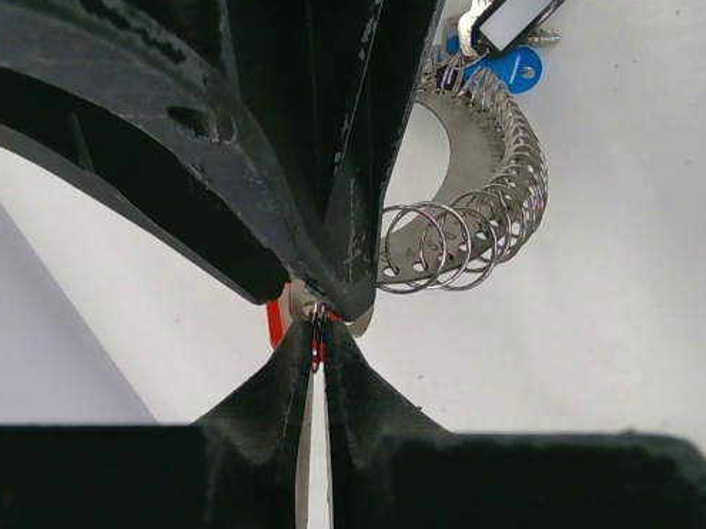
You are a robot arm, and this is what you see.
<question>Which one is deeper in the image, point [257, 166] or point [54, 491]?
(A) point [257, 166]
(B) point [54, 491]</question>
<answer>A</answer>
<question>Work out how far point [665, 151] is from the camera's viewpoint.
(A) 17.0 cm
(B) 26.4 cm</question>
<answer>B</answer>
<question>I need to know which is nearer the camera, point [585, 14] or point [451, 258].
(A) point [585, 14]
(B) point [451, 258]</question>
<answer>B</answer>
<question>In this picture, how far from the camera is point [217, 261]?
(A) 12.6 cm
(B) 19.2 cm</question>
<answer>A</answer>
